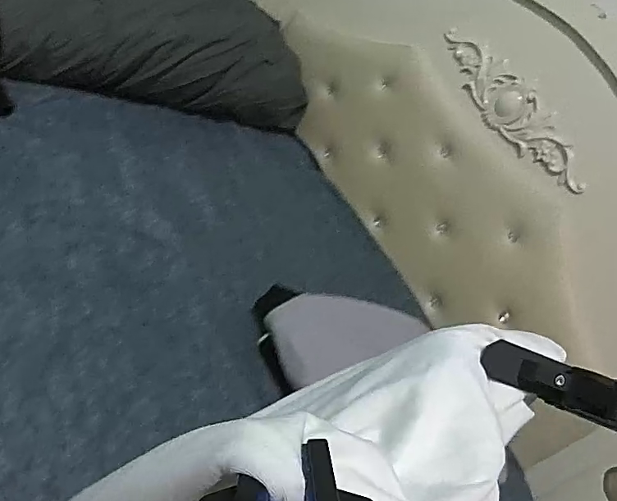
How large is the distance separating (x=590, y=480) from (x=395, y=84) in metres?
0.778

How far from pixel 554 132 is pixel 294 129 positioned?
1.748 ft

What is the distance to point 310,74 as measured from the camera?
102.9 cm

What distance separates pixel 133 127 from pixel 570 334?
2.575ft

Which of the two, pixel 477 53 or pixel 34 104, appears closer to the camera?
pixel 34 104

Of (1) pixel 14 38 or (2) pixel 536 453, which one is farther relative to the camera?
(2) pixel 536 453

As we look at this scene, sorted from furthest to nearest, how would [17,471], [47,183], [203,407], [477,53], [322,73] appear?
[322,73], [477,53], [47,183], [203,407], [17,471]

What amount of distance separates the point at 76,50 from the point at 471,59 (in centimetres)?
65.3

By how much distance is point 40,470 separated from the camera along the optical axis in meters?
0.376

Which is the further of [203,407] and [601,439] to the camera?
[601,439]

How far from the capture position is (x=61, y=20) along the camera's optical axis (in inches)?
26.12

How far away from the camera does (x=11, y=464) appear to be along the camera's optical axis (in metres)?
0.361

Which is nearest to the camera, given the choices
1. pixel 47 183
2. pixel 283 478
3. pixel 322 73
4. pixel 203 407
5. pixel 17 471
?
pixel 283 478

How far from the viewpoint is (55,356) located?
0.464 meters

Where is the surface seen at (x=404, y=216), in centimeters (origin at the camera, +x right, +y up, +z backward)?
(17.3, 6.4, -90.6)

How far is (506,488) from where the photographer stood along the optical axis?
696mm

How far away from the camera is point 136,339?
542 mm

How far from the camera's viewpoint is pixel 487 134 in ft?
2.638

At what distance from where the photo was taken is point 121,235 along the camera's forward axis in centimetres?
63.0

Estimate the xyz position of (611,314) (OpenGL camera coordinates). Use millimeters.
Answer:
(470, -85, -677)

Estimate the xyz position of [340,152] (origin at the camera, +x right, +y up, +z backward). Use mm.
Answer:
(65, 195, -991)

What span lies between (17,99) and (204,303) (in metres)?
0.441

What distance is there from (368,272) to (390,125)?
28.0cm
